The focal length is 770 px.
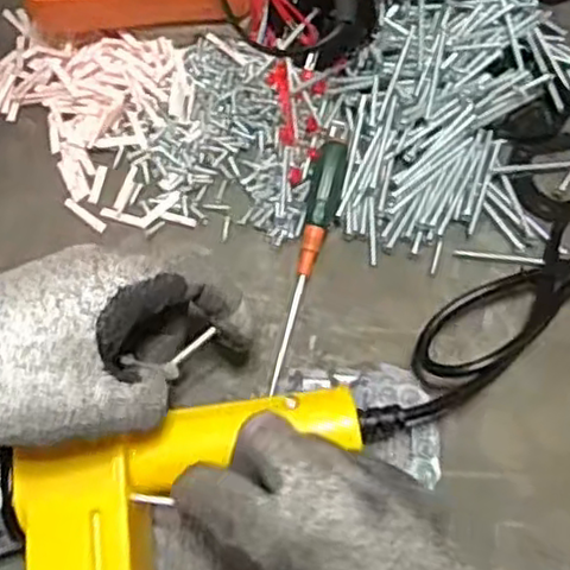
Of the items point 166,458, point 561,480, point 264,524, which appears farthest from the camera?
point 561,480

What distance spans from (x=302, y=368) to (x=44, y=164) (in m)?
0.182

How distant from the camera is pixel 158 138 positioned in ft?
1.405

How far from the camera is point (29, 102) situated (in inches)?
17.09

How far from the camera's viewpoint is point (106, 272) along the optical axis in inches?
11.59

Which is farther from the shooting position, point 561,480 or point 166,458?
point 561,480

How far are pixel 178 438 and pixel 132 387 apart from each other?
5.2 centimetres

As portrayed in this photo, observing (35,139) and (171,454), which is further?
(35,139)

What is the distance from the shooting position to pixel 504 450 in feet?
1.294

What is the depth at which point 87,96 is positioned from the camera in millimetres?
429

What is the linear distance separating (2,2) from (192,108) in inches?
5.92

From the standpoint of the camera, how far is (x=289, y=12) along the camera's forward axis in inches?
17.24

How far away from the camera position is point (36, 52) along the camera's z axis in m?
0.439

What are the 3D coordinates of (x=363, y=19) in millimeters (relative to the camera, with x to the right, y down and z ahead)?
(46, -155, 435)

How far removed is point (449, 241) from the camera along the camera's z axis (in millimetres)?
420

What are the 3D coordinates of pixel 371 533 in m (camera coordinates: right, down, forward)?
(0.026, 0.077, 0.270)

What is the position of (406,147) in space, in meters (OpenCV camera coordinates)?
(0.066, -0.077, 0.426)

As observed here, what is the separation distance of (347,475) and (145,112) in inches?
9.48

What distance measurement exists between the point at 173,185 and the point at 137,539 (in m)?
0.177

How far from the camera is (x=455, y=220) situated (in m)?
0.423

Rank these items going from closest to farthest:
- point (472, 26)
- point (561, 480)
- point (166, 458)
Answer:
point (166, 458), point (561, 480), point (472, 26)

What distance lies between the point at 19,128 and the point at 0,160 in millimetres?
22
